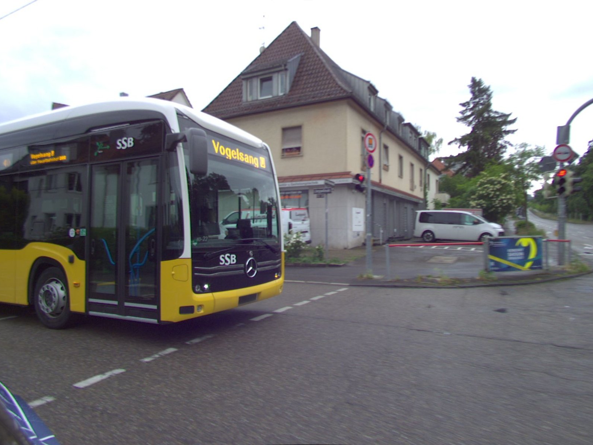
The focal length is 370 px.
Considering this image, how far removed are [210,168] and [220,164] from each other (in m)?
0.42

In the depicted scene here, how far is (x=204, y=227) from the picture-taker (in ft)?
23.2

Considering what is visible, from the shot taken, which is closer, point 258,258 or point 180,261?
point 180,261

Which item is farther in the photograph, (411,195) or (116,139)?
(411,195)

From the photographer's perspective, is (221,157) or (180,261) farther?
(221,157)

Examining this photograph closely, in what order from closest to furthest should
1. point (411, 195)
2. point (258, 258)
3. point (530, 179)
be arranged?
point (258, 258) → point (411, 195) → point (530, 179)

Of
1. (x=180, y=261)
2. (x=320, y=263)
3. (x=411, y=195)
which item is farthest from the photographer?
(x=411, y=195)

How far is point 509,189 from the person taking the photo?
28.8 metres

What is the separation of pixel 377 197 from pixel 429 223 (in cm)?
393

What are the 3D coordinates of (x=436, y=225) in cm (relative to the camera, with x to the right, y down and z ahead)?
(856, 19, 2220)

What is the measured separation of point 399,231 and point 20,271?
22.9 m

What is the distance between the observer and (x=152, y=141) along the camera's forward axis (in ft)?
15.1

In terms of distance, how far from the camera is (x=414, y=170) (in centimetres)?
3044

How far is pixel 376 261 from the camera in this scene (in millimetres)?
13909

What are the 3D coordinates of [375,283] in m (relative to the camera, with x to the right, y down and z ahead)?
(2.16, 1.61, 9.97)

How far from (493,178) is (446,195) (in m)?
5.30

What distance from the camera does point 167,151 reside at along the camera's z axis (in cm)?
499

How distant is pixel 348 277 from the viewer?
11.1m

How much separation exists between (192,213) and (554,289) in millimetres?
8474

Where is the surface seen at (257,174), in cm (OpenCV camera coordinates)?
(-71, -84, 678)

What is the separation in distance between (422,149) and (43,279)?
3664 centimetres

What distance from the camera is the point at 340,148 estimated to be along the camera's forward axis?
17.6 meters

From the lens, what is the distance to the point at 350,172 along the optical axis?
17824mm
